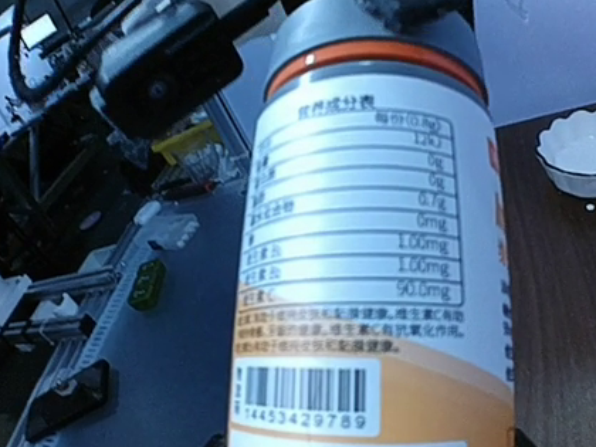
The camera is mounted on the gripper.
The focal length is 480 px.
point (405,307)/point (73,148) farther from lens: Point (73,148).
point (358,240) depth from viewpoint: 0.070 meters.
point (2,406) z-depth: 0.663 meters.
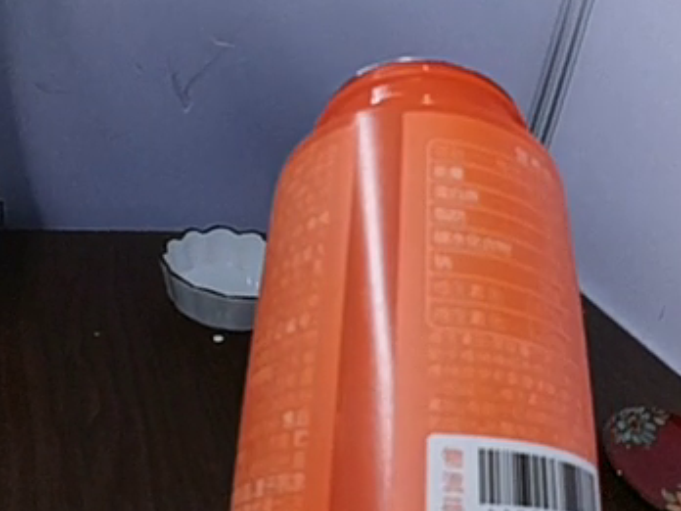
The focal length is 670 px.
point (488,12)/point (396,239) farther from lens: Point (488,12).
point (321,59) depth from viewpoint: 0.787 meters.
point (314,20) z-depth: 0.761 meters.
